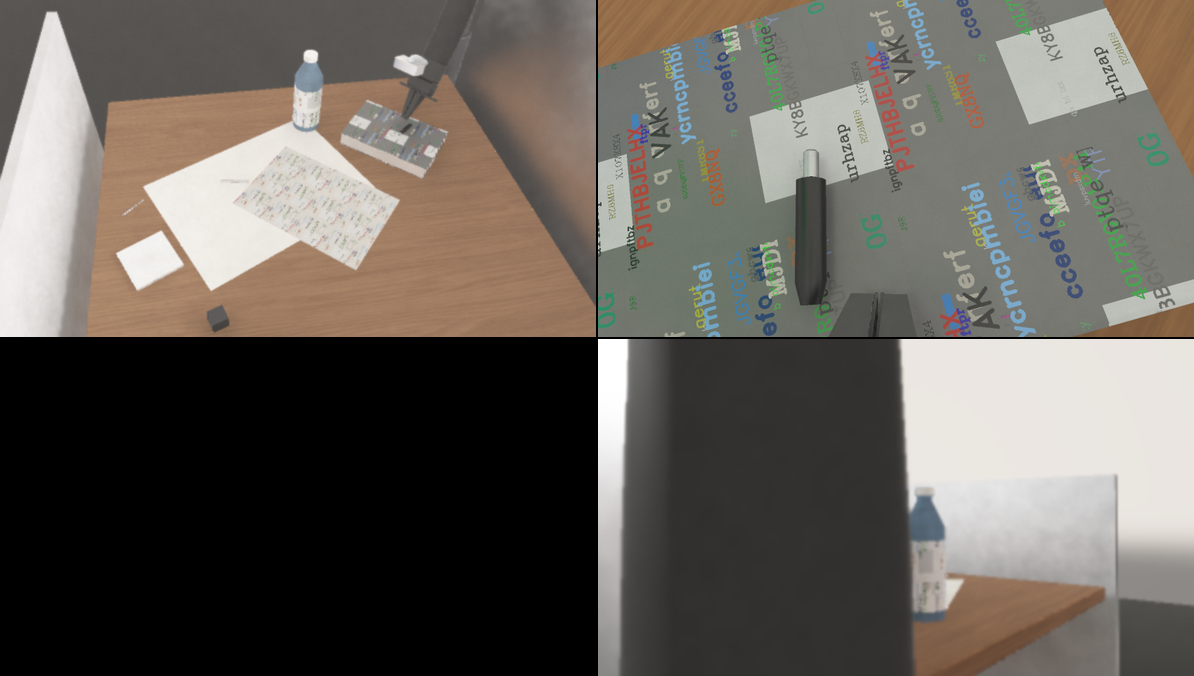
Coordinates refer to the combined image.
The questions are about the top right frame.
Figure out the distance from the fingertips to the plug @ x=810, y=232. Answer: 1.2 in
